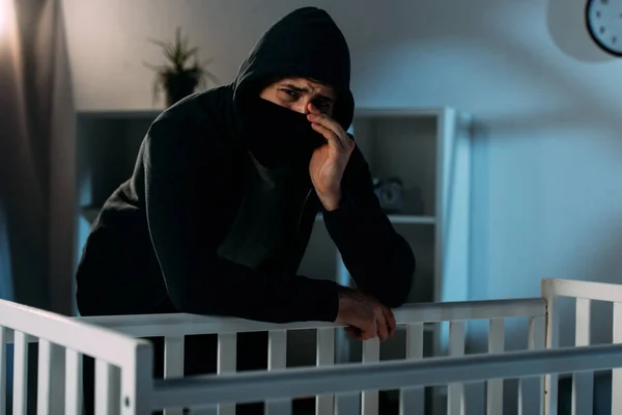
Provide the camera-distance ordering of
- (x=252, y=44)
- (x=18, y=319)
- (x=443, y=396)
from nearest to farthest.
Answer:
(x=18, y=319), (x=443, y=396), (x=252, y=44)

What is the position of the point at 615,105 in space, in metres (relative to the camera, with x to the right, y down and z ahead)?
(0.91, -0.31, 2.81)

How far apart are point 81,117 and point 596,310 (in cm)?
174

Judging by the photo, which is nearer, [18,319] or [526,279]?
[18,319]

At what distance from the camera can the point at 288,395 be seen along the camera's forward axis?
105 cm

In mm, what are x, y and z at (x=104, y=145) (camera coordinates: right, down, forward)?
(-712, -212, 3234)

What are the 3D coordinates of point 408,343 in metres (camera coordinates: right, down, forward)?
(0.17, 0.24, 1.68)

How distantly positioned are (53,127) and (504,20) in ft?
5.57

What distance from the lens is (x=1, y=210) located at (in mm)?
3322

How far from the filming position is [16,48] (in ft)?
11.1

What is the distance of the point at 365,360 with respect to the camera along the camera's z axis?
1622mm

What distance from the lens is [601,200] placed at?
282cm

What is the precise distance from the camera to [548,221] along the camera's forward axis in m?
2.89

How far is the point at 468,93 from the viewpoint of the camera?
298 centimetres

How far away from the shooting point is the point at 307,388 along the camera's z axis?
106cm

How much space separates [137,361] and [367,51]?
228cm

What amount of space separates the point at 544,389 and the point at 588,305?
0.67 feet

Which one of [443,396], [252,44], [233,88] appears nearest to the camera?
[233,88]

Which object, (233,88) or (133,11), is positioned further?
(133,11)

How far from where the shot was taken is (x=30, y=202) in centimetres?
346

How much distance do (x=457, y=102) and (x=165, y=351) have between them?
1752 millimetres

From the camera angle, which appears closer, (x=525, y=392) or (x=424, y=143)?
(x=525, y=392)

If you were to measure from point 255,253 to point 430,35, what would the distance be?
64.2 inches
